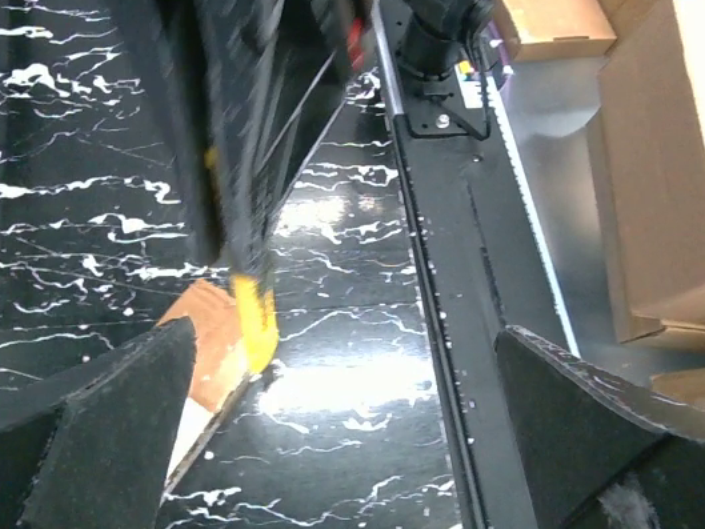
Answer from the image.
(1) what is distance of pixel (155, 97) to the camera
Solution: 5.9 inches
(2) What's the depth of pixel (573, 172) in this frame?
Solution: 22.5 inches
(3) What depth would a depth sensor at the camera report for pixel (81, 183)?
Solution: 18.5 inches
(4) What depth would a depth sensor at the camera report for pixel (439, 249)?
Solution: 20.0 inches
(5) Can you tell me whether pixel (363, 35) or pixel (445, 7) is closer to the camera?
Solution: pixel (363, 35)
